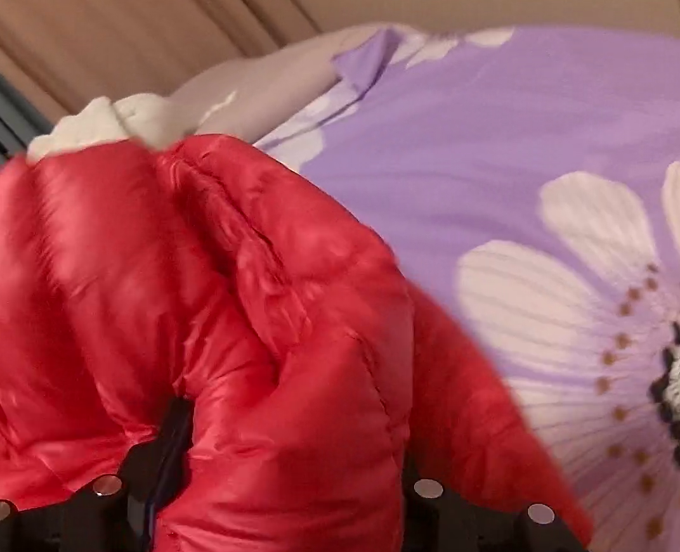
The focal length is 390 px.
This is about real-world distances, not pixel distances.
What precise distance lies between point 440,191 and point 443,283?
2.85 inches

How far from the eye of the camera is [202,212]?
119 mm

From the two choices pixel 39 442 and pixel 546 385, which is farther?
pixel 546 385

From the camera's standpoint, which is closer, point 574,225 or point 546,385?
point 546,385

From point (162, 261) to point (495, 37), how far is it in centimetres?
41.1

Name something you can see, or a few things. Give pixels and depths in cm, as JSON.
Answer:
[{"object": "purple flowered sheet", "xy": [533, 145], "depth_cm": 21.4}, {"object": "shiny red puffer jacket", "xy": [176, 336], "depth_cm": 9.5}]

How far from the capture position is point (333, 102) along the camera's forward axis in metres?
0.445

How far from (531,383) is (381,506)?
9.5cm

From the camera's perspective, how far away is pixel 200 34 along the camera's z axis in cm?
101.8

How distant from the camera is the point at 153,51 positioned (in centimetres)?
96.4

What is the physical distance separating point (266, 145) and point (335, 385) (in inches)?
16.29

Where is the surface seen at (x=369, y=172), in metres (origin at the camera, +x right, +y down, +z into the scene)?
(0.024, -0.080, 0.292)

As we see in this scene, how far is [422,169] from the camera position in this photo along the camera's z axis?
259mm

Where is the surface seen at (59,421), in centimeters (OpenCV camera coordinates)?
(-8.3, 4.3, 8.8)

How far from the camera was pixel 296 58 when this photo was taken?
1.714 ft

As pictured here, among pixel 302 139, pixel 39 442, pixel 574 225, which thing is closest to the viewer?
pixel 39 442

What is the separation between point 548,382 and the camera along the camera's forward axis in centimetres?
13.1

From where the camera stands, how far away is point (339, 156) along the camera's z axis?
33.7cm
